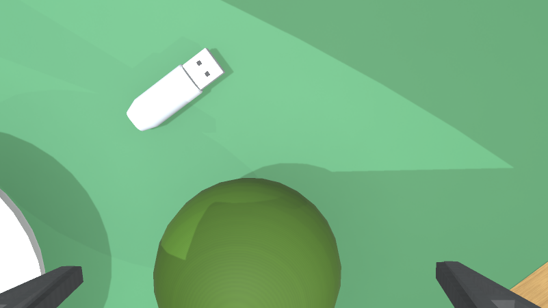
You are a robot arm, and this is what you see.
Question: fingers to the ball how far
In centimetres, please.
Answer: 1.1 cm

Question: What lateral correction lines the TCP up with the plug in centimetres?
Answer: 3.7 cm to the left

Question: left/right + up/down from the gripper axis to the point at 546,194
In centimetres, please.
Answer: 11.9 cm to the right / 0.9 cm up

